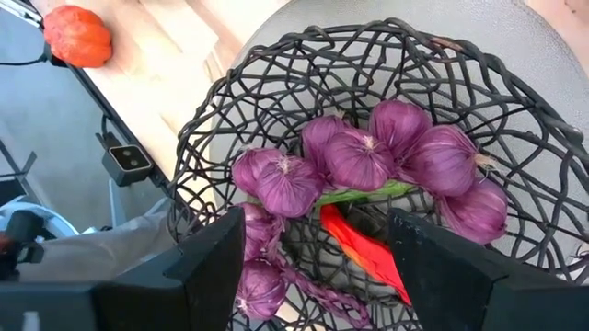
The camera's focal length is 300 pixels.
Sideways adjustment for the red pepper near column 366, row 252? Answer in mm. right: 60
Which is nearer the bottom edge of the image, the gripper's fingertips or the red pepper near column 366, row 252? the red pepper near column 366, row 252
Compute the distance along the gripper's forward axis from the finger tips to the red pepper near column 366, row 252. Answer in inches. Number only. 5.4
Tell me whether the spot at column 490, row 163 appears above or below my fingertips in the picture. above
